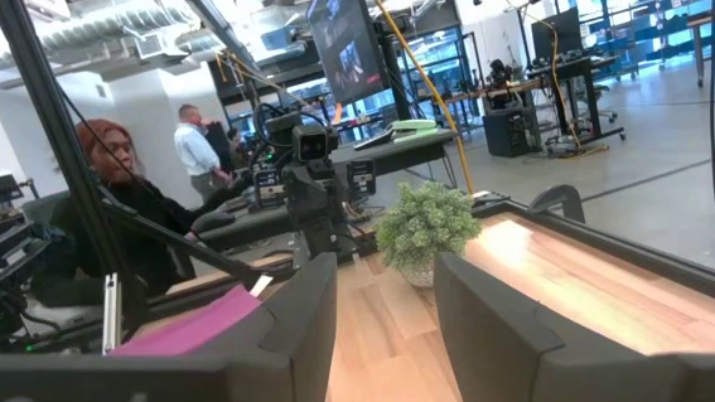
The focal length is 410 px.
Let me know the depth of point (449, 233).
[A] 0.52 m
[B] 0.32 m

[A] 0.52 m

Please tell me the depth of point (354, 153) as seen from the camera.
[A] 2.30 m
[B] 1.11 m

[B] 1.11 m

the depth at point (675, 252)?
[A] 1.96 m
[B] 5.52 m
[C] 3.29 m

[A] 1.96 m

